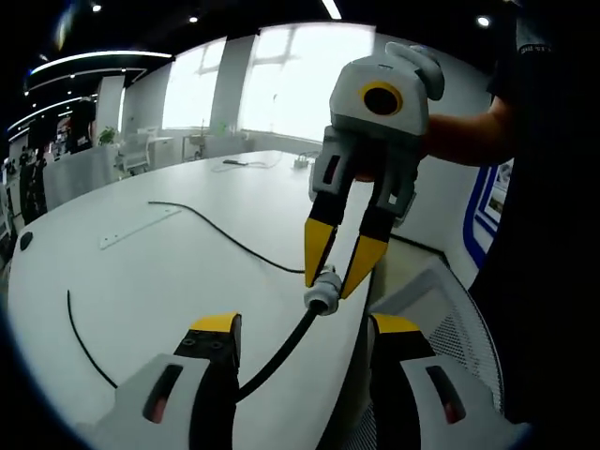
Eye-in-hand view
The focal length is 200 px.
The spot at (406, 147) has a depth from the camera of 0.140 m.
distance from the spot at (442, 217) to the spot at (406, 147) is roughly 2.508 m
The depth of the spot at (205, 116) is 2.932 m.
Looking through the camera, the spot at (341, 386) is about 0.203 m away.
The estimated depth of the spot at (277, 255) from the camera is 0.445 m.
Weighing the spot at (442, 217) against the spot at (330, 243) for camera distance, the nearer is the spot at (330, 243).
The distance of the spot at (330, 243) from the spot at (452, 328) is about 0.198 m.
